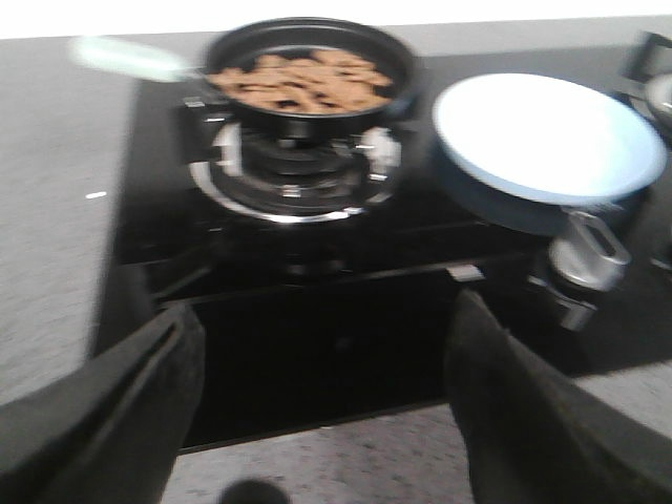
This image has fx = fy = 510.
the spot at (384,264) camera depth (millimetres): 355
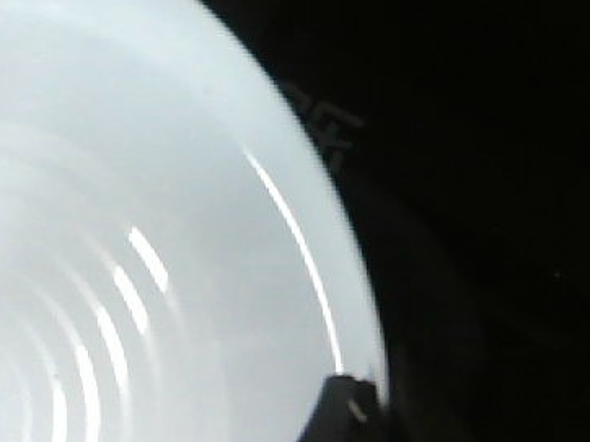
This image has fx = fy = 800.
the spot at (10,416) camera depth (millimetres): 146
